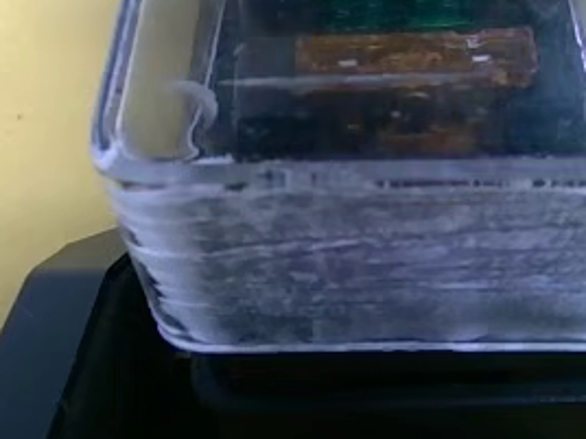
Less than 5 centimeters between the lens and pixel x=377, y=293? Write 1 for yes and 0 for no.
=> 0
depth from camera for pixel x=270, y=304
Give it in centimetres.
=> ~6.4 centimeters
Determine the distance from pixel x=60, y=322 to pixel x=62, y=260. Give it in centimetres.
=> ~1.0 centimeters
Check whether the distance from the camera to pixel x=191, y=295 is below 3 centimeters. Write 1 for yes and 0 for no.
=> 0
